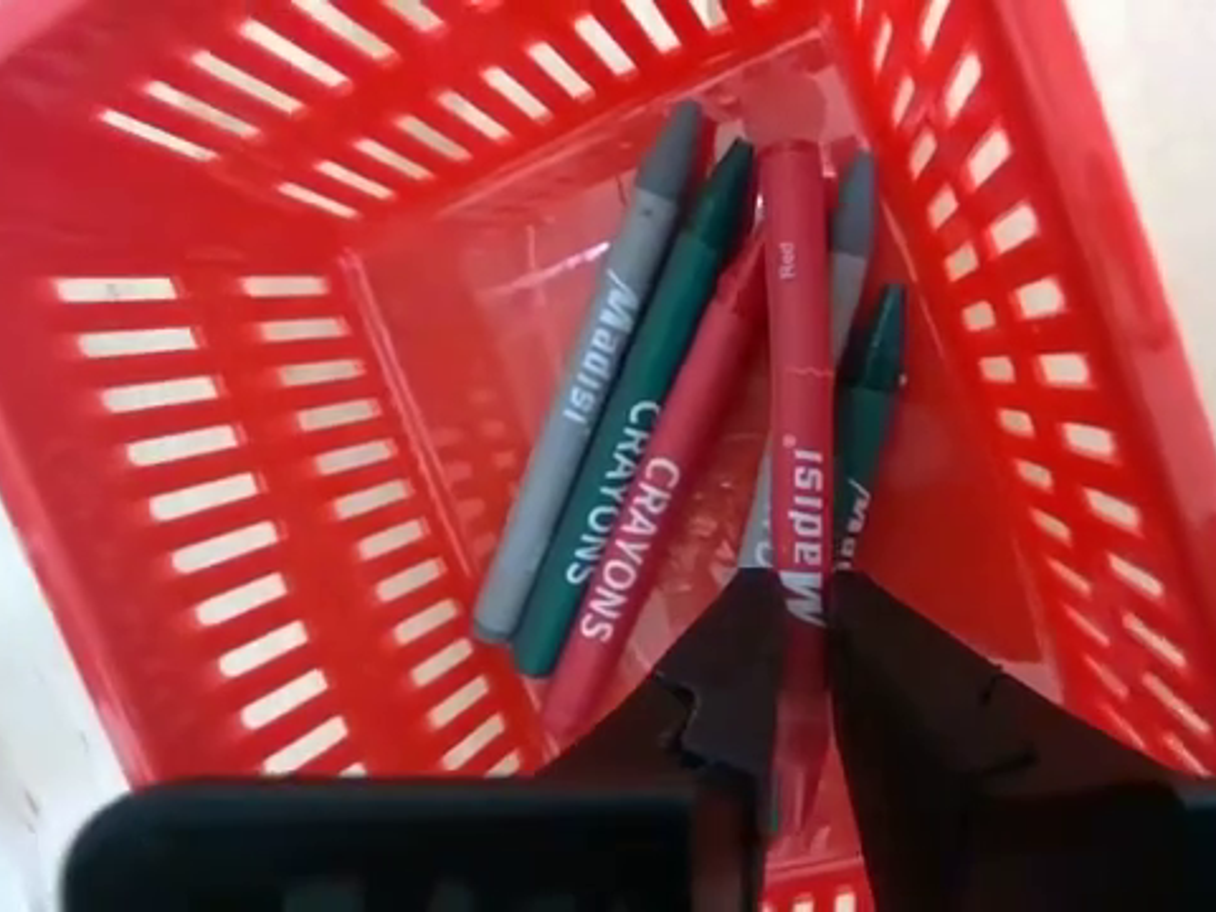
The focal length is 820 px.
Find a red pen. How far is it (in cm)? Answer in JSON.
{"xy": [713, 368], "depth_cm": 12.2}
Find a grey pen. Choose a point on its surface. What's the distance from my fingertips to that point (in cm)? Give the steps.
Where the fingertips would meet: at (808, 602), depth ≈ 10.9 cm
Grey pen: at (639, 249), depth ≈ 12.1 cm
Ahead = object depth - fingertip depth = 12.1 - 10.9 = 1.2 cm
Right of the fingertips ≈ -2.4 cm
Down from the fingertips ≈ -5.0 cm
Straight-line distance = √(ahead² + right² + down²) = √(1.2² + (-2.4)² + (-5.0)²) = 5.7 cm
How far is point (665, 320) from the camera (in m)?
0.121
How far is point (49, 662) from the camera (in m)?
0.163
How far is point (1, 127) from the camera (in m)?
0.086
